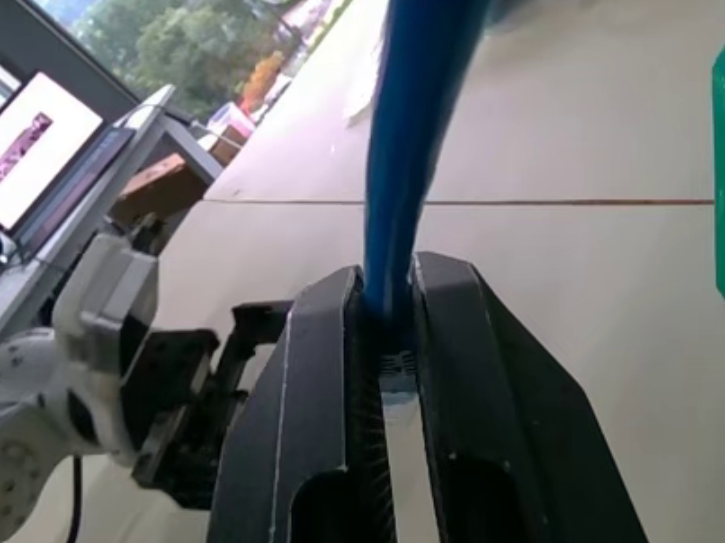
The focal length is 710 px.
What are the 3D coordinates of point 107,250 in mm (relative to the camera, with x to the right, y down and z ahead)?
(-103, -8, 284)

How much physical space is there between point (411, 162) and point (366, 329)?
26mm

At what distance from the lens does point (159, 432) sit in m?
0.29

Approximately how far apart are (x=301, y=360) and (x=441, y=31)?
0.04m

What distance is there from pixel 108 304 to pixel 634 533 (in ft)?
0.79

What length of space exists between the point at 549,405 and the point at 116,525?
380 millimetres

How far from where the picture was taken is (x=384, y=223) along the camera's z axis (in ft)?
0.23

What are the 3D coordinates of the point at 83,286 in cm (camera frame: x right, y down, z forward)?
(-10.9, 0.6, 27.3)

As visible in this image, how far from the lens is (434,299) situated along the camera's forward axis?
3.22 inches

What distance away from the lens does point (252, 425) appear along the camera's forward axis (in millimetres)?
71

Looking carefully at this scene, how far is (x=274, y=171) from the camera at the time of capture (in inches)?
25.26

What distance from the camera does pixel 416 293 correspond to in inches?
3.32

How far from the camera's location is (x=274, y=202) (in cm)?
58.9

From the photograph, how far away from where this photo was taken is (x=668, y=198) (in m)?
0.28

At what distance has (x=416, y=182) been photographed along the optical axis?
6.7 centimetres

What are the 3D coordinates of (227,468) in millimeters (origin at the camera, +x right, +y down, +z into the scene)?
(-13, 19, 68)
